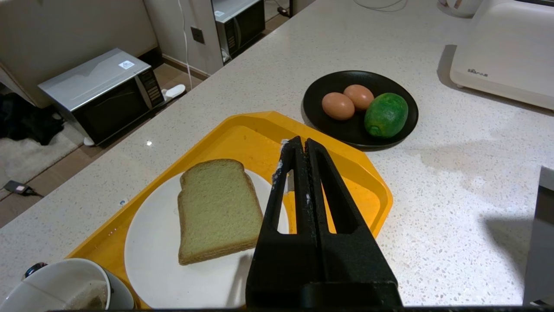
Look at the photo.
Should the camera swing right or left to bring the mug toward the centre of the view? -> left
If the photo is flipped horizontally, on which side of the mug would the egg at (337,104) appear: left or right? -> left
